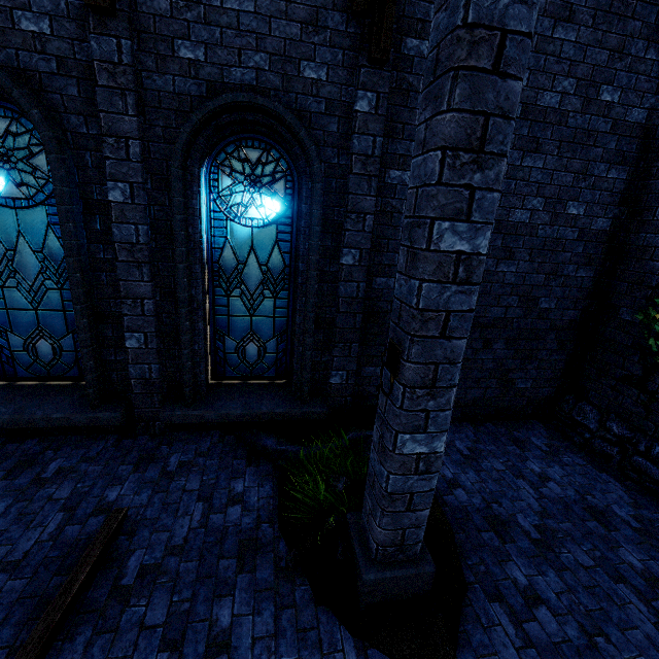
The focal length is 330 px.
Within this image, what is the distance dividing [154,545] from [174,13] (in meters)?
5.80

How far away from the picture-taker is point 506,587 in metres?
3.38

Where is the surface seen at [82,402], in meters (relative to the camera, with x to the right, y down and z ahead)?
(-3.56, 1.05, 4.76)

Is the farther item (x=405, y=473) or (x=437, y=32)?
(x=405, y=473)

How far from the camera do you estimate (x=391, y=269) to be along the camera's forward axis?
5.04 m

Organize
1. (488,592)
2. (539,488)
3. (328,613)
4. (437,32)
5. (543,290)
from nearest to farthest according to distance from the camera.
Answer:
(437,32) < (328,613) < (488,592) < (539,488) < (543,290)

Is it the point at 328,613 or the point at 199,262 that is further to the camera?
the point at 199,262

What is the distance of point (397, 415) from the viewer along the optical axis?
2.55m

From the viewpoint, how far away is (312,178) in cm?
427

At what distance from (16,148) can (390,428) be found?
5542 millimetres

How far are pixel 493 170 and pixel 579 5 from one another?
181 inches

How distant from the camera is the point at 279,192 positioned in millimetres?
4781

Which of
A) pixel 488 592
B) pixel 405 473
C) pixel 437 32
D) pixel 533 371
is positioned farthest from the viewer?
pixel 533 371

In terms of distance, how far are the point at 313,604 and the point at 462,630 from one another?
1.37 m

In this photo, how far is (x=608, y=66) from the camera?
4629mm

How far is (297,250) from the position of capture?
5.02 meters

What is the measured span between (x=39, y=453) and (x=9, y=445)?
536mm

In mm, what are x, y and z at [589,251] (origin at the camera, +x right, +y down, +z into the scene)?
(4368, -1306, 5535)

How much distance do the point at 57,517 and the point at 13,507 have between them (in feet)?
1.88

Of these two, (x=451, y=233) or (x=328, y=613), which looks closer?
(x=451, y=233)

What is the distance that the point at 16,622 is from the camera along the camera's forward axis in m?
2.77

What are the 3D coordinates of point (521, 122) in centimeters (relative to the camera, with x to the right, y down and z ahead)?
(272, -294, 467)

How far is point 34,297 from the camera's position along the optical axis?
467 cm
